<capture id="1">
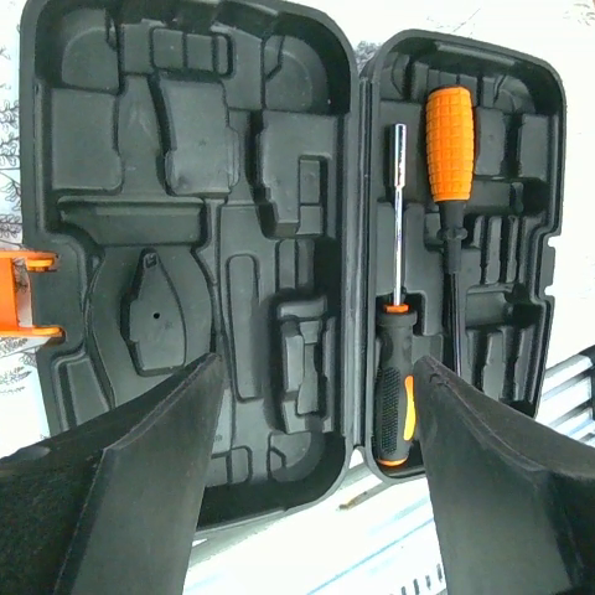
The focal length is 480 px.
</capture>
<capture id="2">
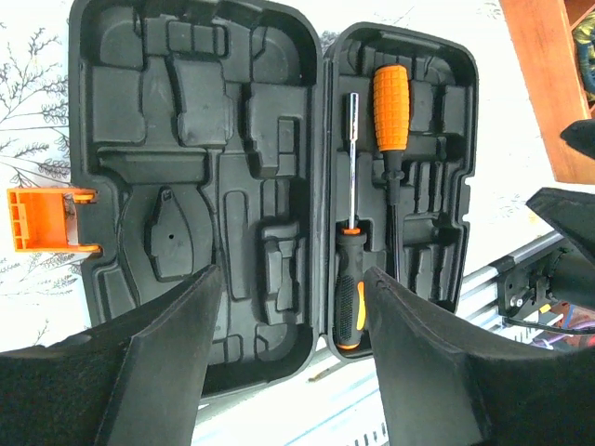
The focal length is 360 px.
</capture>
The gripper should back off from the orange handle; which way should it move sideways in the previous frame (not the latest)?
left
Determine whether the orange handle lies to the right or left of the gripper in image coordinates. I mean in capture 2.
right
